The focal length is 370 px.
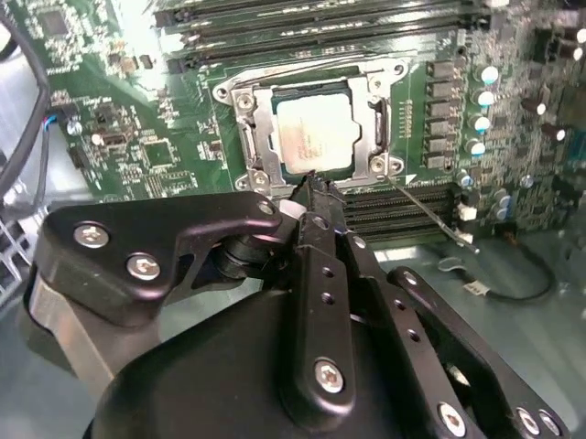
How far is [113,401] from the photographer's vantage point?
0.051 m

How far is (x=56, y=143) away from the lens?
0.731 ft

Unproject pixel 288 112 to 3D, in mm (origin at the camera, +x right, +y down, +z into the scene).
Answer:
(-1, -56, 193)

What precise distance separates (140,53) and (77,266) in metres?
0.156

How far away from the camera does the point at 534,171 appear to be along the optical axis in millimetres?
221

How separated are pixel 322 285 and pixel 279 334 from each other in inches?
0.66

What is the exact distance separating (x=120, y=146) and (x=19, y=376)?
0.141 meters

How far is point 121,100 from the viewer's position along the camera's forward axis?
7.73 inches

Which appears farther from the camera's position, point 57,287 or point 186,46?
point 186,46

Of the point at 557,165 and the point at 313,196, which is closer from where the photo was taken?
the point at 313,196

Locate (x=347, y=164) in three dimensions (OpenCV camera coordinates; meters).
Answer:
(0.032, -0.031, 0.210)

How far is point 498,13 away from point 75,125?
0.725 feet

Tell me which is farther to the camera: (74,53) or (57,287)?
(74,53)

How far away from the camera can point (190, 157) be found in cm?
21.5

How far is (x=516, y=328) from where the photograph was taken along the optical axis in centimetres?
19.2

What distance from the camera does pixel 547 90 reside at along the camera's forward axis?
19.2cm

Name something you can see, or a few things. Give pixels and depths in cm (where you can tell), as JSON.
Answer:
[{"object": "green circuit board", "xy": [147, 151], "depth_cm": 21.3}, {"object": "square silvery metal cpu cover", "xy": [250, 138], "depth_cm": 20.2}, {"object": "thin wire locking lever", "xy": [429, 212]}, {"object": "pale silver-grey square cpu", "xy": [314, 138], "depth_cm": 20.1}]

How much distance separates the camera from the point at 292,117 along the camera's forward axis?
0.194m
